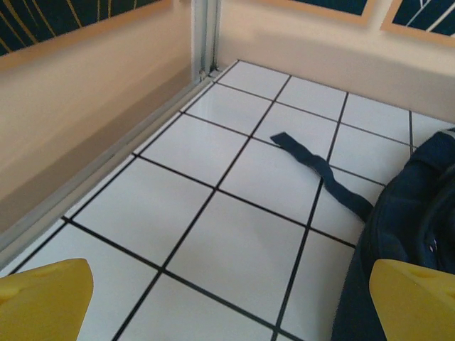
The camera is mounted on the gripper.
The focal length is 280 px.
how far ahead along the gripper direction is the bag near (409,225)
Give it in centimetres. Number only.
10.7
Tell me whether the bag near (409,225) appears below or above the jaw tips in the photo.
above
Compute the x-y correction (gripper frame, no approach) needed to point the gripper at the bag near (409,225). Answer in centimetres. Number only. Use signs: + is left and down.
-14.0, 6.1
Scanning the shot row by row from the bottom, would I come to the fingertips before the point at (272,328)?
no
